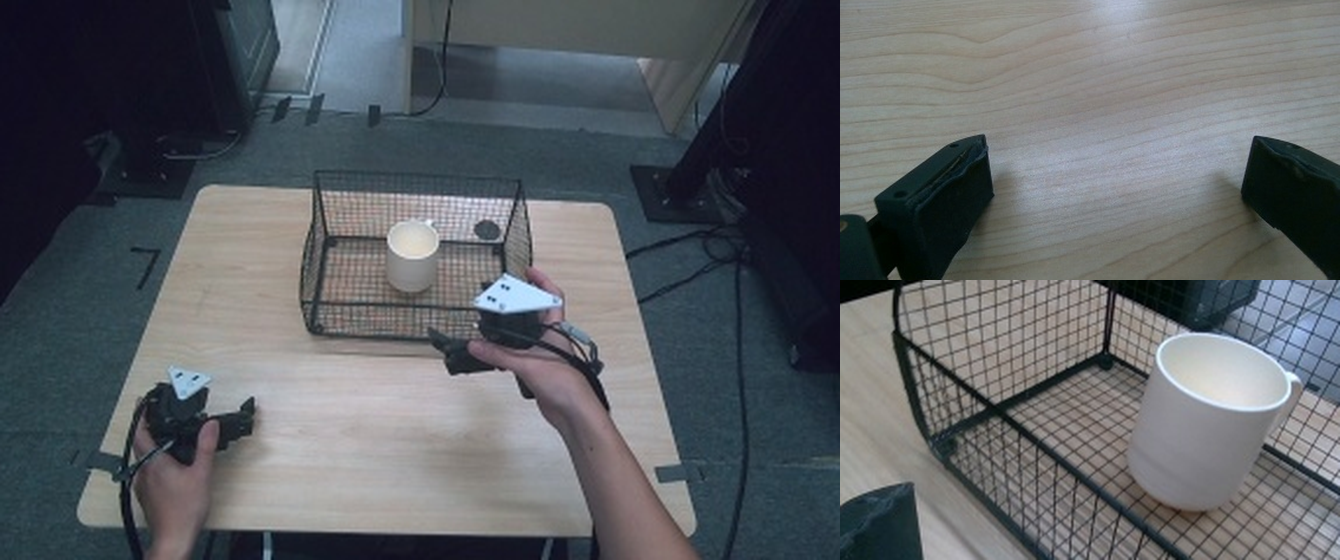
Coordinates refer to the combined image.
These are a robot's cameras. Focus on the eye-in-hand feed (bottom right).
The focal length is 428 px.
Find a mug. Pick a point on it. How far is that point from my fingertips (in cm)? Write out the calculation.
Where the fingertips would meet: at (1127, 494), depth ≈ 11.2 cm
Mug: at (1203, 420), depth ≈ 23.4 cm
Forward = object depth - fingertip depth = 23.4 - 11.2 = 12.2 cm
Right of the fingertips ≈ 5.1 cm
Down from the fingertips ≈ -3.4 cm
Total distance = √(forward² + right² + down²) = √(12.2² + 5.1² + (-3.4)²) = 13.7 cm
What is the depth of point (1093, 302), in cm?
52.4
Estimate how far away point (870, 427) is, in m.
0.342
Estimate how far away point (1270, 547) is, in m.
0.287
